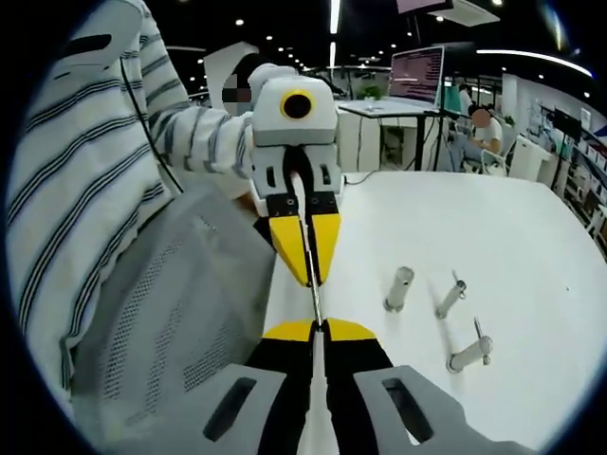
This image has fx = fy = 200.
Please compare the bare pin at (400, 288) and the point at (406, 76) and say which is nearer to the camera. Reply in plain English.
Between the bare pin at (400, 288) and the point at (406, 76), the one closer to the camera is the bare pin at (400, 288).
Could you work out the distance between the point at (202, 192) and the bare pin at (400, 288)? Reply in plain English.
A straight line from the point at (202, 192) to the bare pin at (400, 288) would be 265 mm long.
Hey, which is nearer the camera, the point at (448, 110) or the point at (352, 321)? Reply in plain English.
Comparing the point at (448, 110) and the point at (352, 321), the smaller distance from the camera belongs to the point at (352, 321).
Of the point at (422, 223) and the point at (202, 192), which lies nearer to the camera? Reply in plain English.
For the point at (422, 223) versus the point at (202, 192), closer to the camera is the point at (202, 192).
Where along the depth axis is the point at (266, 263), counting from the camera? Reply in plain English.
The point at (266, 263) sits 304 mm from the camera.
Give the depth of the point at (275, 117) relative to the camera. Reply in plain English.
The z-distance from the camera to the point at (275, 117) is 146 mm.
How far do you reckon the point at (448, 110) is from the point at (422, 223)? Reply in plain English.
The real-world distance between the point at (448, 110) and the point at (422, 223) is approximately 1635 mm.
Distance, the point at (406, 76) to the point at (275, 117)? Reply in plain English.
The 3D distance between the point at (406, 76) and the point at (275, 117) comes to 749 mm.
